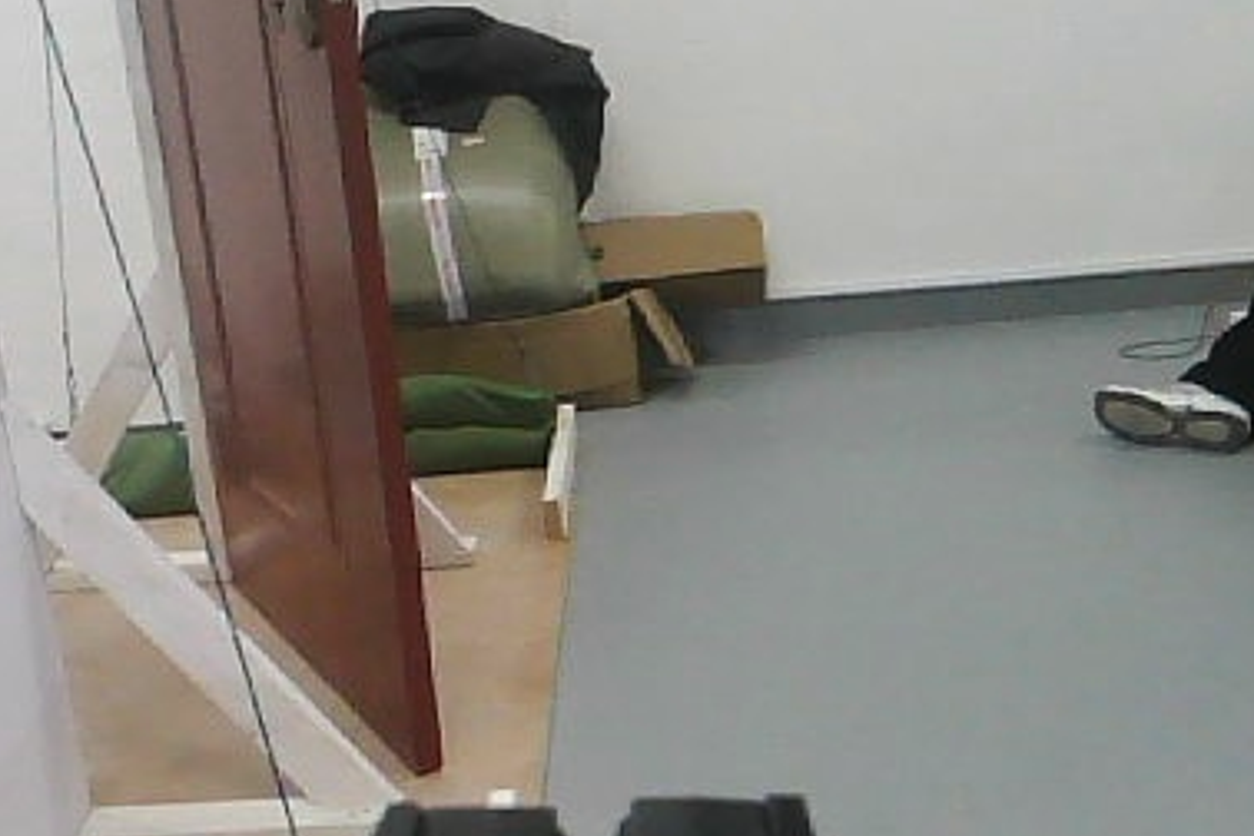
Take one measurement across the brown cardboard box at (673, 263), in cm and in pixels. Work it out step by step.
True size ≈ 22.2 cm
Edges: (671, 218), (677, 311)
Size in the image = √((677 - 671)² + (311 - 218)²) = 93 px
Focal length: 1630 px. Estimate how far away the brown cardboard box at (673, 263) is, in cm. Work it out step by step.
Distance from the camera = focal length · true size / size in the image = 1630 · 22.2 / 93 = 389.1 cm
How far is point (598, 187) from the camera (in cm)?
415.7
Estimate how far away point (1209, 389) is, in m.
3.13
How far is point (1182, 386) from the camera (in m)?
3.16
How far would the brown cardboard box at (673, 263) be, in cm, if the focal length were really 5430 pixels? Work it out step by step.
Distance from the camera = focal length · true size / size in the image = 5430 · 22.2 / 93 = 1296.2 cm
